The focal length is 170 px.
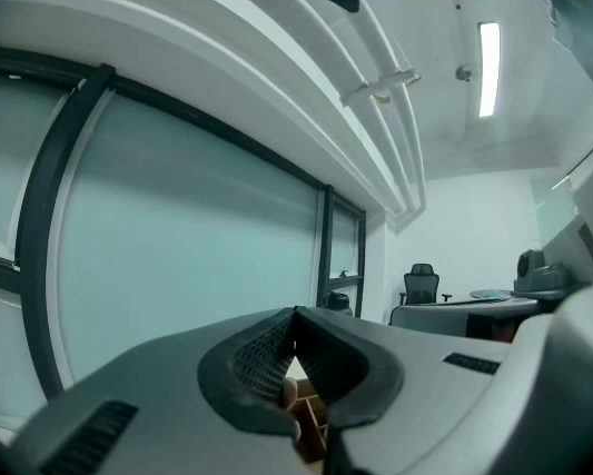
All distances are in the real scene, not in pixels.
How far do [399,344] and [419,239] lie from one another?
300.3cm

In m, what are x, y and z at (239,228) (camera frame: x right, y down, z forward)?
(-0.316, -0.047, 0.907)

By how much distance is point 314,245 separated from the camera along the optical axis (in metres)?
1.398

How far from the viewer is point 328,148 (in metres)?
0.962

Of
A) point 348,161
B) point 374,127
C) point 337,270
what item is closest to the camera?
point 374,127

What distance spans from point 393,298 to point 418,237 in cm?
106.6

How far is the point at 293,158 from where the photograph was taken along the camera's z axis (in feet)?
3.520

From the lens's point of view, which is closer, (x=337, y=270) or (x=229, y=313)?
(x=229, y=313)

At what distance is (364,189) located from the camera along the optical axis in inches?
56.65

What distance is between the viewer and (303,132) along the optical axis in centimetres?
80.8

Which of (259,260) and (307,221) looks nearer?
(259,260)

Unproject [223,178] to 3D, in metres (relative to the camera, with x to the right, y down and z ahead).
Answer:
(-0.396, -0.313, 0.824)

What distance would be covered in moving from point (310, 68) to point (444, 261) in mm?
2923

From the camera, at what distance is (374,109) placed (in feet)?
2.569

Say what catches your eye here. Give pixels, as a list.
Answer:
- wooden container [308,412]

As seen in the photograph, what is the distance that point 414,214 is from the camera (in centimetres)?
244.2

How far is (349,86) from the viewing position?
656 millimetres

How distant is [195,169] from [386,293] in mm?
2359
